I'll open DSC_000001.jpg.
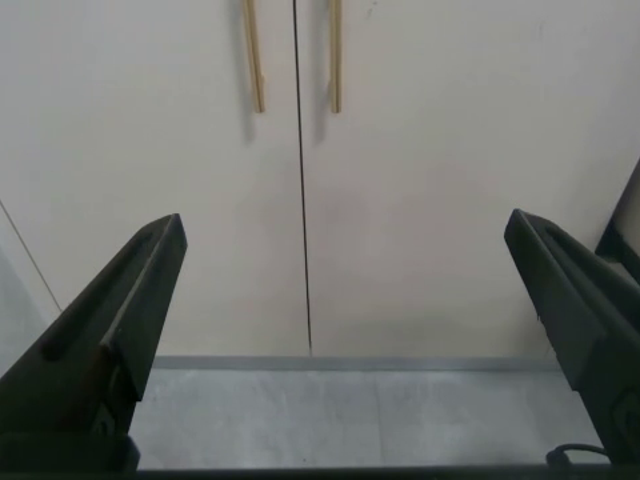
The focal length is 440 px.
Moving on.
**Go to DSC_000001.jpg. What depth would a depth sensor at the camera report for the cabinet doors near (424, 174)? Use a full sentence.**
The cabinet doors near (424, 174) are at a depth of 50.9 cm.

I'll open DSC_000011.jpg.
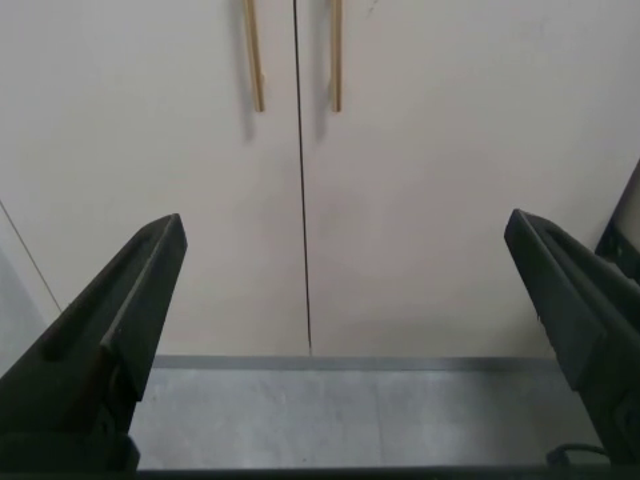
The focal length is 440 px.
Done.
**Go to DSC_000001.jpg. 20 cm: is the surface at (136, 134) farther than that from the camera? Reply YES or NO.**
YES

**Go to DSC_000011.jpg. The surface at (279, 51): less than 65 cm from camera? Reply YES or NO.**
YES

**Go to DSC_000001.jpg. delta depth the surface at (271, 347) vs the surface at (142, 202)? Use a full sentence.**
The offset in depth of the surface at (271, 347) relative to the surface at (142, 202) is 17.4 cm.

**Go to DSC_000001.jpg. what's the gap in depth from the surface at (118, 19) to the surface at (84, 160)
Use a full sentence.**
The difference in camera distance, the surface at (84, 160) minus the surface at (118, 19), is 9.2 cm.

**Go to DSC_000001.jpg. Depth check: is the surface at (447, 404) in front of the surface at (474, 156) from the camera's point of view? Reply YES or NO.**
NO

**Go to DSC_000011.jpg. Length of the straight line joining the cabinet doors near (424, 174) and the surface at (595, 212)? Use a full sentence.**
From the cabinet doors near (424, 174) to the surface at (595, 212) it is 22.8 cm.

